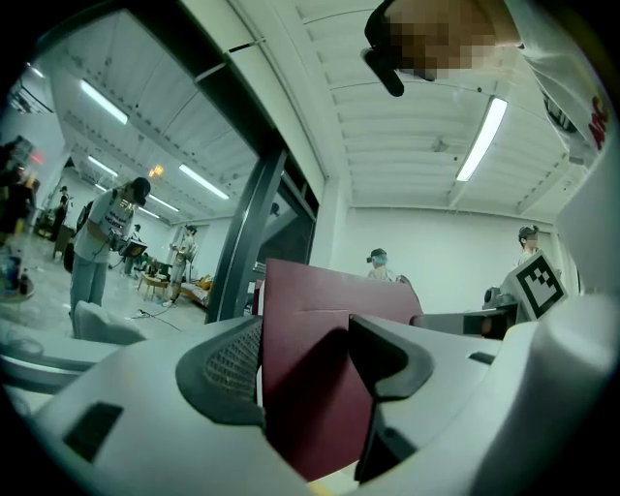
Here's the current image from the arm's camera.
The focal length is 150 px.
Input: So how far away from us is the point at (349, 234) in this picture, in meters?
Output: around 2.778 m
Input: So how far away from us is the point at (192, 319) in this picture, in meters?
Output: around 2.202 m
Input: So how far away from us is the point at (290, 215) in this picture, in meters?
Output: around 1.390 m
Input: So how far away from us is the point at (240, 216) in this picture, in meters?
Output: around 0.972 m
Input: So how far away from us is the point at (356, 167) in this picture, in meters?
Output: around 2.146 m
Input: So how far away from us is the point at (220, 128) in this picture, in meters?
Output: around 1.672 m
